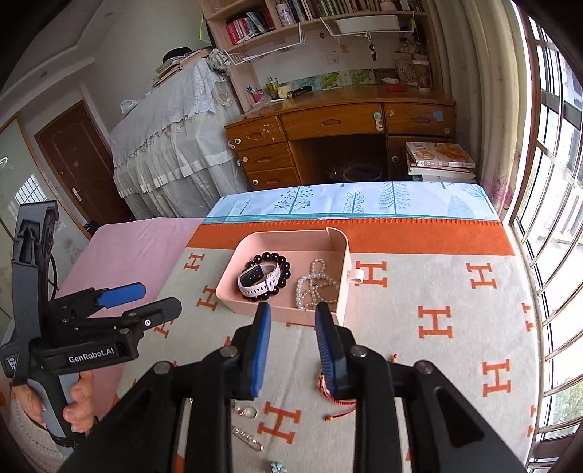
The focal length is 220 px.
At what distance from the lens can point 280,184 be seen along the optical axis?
1296mm

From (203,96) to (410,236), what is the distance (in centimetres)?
133.2

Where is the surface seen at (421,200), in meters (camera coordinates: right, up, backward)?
(0.246, 0.096, -0.366)

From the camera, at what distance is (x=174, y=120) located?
1.108 meters

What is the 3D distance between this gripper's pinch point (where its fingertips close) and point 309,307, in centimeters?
16.9

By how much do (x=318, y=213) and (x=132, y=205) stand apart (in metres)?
2.252

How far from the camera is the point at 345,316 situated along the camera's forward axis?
27.2 cm

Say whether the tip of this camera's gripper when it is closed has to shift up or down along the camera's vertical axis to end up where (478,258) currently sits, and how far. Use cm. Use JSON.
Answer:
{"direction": "up", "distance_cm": 2.4}

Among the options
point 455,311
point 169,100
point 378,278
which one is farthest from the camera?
point 169,100

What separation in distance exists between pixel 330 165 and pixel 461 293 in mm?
1271

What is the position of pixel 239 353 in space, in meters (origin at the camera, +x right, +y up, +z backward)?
(-0.021, -0.040, -0.079)

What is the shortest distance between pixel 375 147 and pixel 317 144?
358mm

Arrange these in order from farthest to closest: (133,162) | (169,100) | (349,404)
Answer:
(133,162), (169,100), (349,404)

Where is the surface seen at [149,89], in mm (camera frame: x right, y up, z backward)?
(-1138, 1290, -1150)

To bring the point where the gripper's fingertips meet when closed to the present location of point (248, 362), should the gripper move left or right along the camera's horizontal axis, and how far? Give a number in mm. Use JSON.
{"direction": "left", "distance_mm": 17}

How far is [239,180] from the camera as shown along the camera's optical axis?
4.610ft

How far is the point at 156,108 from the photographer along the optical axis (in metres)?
1.143

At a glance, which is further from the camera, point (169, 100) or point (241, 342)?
point (169, 100)

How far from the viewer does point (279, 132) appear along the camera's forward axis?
102.3 centimetres

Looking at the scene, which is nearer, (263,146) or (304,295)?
(304,295)

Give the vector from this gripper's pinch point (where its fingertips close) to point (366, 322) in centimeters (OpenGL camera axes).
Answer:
(9.1, -5.3, -12.8)

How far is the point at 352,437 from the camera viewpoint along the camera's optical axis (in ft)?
0.552

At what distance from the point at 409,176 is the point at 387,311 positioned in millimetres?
702

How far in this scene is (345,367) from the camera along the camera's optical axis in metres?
0.072

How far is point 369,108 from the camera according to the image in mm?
781

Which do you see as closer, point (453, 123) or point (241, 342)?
point (241, 342)

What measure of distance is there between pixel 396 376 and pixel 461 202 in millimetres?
415
